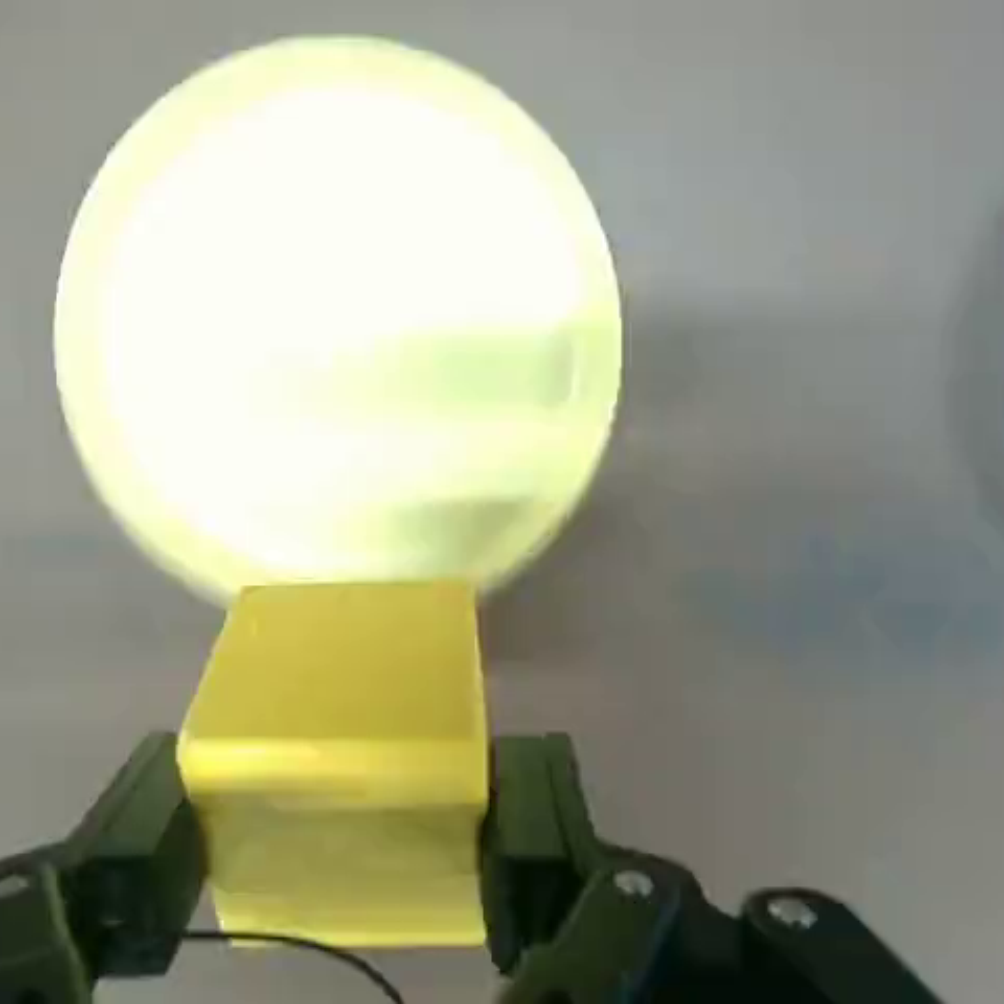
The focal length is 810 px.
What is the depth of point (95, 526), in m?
0.30
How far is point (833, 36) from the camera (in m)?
0.24
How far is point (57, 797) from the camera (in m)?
0.33
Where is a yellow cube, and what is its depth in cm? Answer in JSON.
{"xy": [337, 745], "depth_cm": 11.8}
